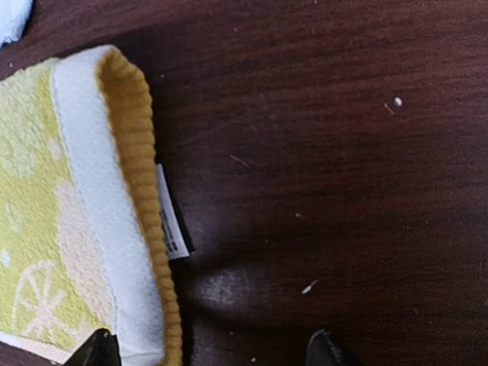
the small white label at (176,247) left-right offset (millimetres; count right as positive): -11
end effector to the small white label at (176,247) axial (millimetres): 25
